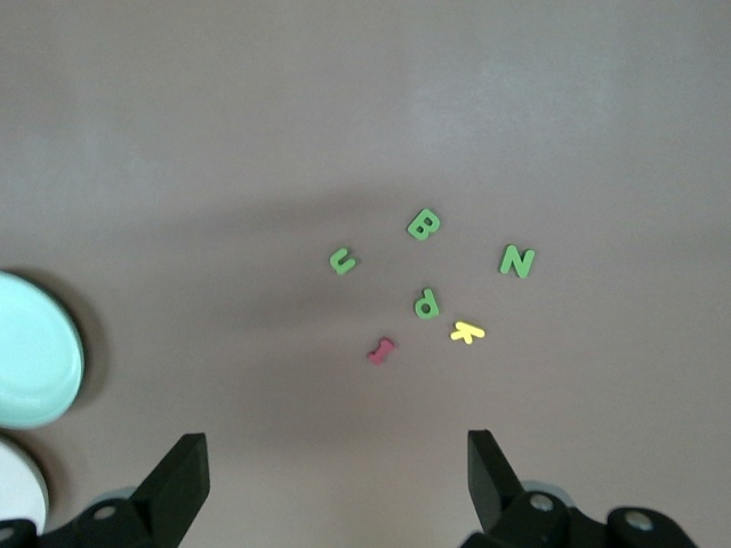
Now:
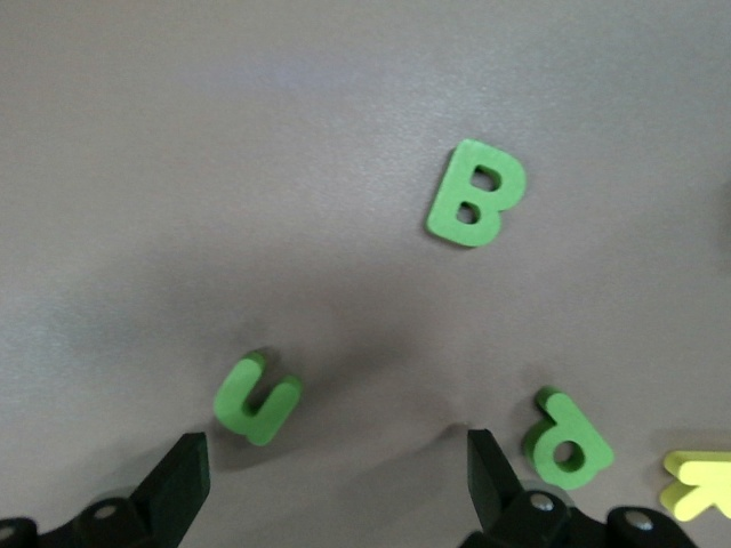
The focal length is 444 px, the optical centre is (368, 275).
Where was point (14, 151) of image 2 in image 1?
[256, 221]
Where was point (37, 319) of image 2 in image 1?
[251, 282]
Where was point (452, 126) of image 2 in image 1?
[419, 243]
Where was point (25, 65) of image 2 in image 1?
[267, 192]
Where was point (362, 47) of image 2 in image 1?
[391, 208]
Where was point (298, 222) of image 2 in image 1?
[354, 267]
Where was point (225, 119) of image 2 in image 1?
[335, 224]
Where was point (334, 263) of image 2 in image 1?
[364, 284]
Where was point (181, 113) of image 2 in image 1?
[319, 219]
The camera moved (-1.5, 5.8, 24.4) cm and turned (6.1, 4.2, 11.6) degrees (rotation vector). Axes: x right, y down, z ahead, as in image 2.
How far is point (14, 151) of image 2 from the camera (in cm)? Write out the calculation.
In image 1: (256, 221)
Lens distortion: small
Corrected for the turn = (256, 221) rotated by (-6.1, -4.2, -11.6) degrees = (217, 295)
Parallax in x = 217 - 14 = 203 px
Pixels from centre = 217 - 368 = -151 px
Depth = (focal length * move right - pixels from centre * move ahead) / parallax = (444 * (-1.5) - (-151) * 24.4) / 203 = (-666 - (-3684.4)) / 203 = 3018.4 / 203 = 14.9 cm
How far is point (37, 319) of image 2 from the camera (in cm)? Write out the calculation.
In image 1: (251, 282)
Lens distortion: small
Corrected for the turn = (251, 282) rotated by (-6.1, -4.2, -11.6) degrees = (223, 358)
Parallax in x = 223 - 37 = 186 px
Pixels from centre = 223 - 368 = -145 px
Depth = (focal length * move right - pixels from centre * move ahead) / parallax = (444 * (-1.5) - (-145) * 24.4) / 186 = (-666 - (-3538)) / 186 = 2872 / 186 = 15.4 cm
